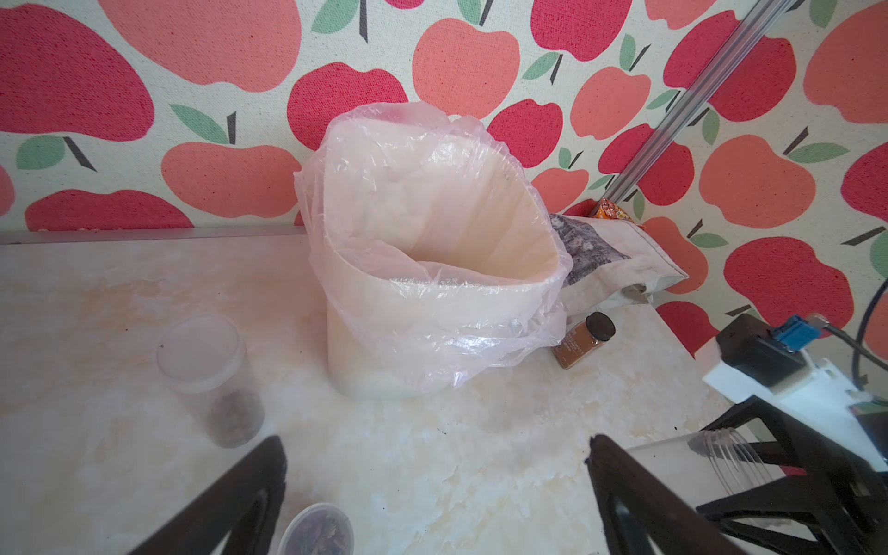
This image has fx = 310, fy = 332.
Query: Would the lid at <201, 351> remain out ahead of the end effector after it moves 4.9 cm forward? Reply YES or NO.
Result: YES
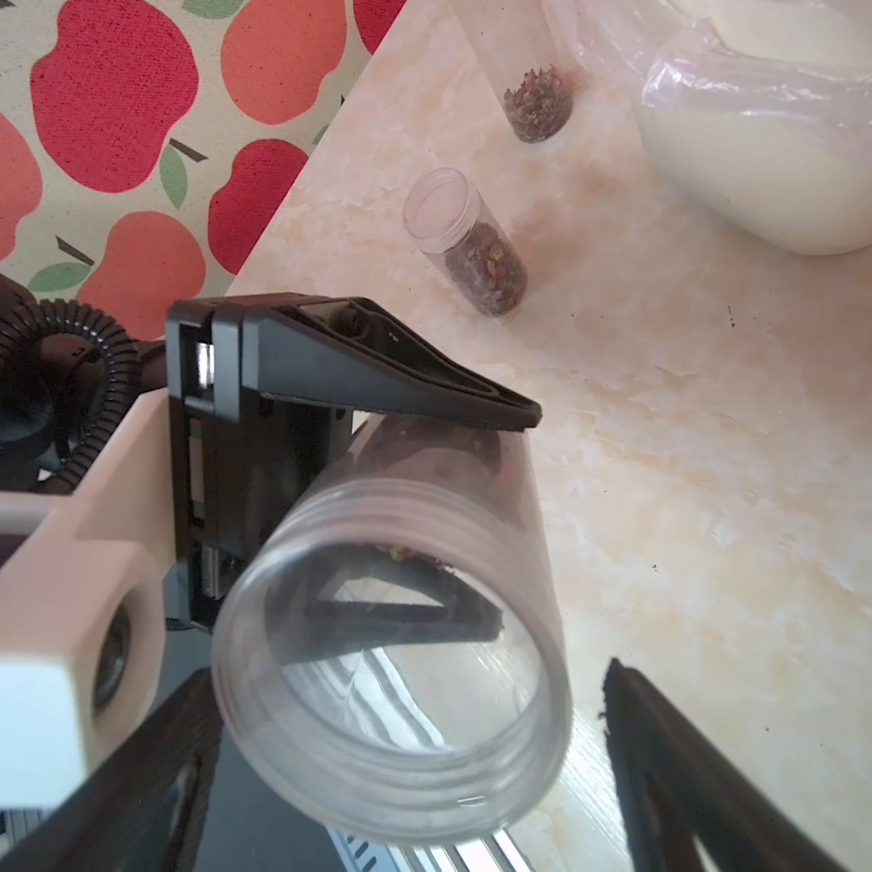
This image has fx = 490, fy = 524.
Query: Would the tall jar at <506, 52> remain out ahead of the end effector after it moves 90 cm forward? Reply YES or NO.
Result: NO
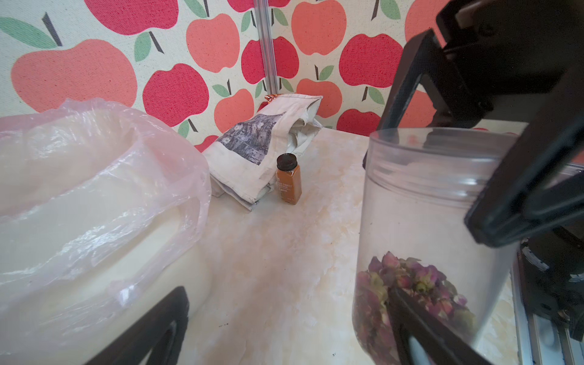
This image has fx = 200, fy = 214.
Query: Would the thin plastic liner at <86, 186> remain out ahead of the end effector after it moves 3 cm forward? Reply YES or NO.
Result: YES
